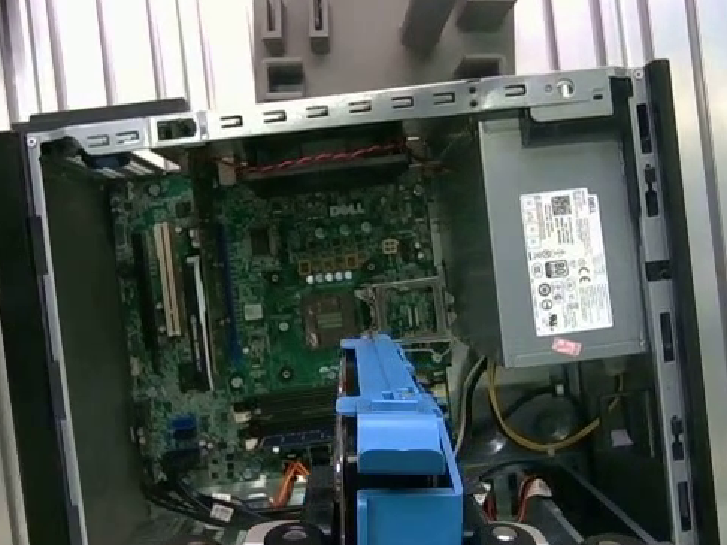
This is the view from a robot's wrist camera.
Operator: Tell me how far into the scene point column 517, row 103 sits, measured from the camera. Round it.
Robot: Point column 517, row 103 sits about 12 in away.
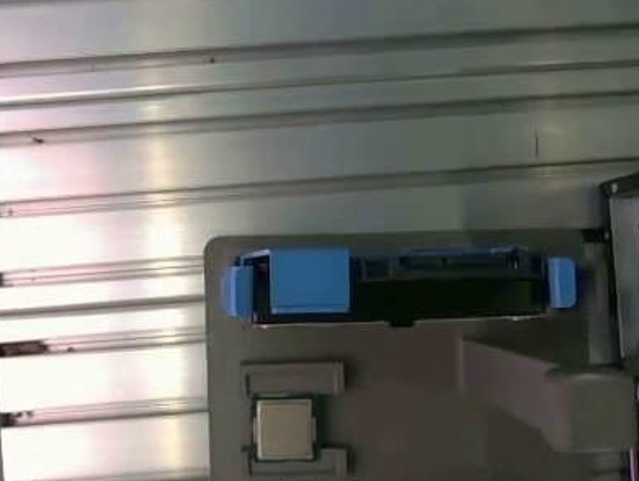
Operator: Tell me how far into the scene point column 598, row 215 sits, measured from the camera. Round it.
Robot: Point column 598, row 215 sits about 15 in away.
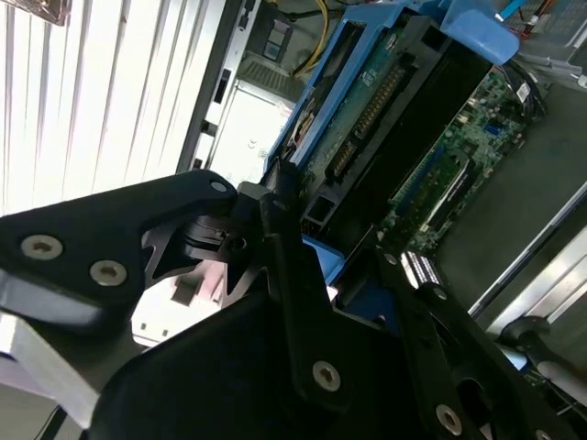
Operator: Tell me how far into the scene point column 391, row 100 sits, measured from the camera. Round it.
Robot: Point column 391, row 100 sits about 4 in away.
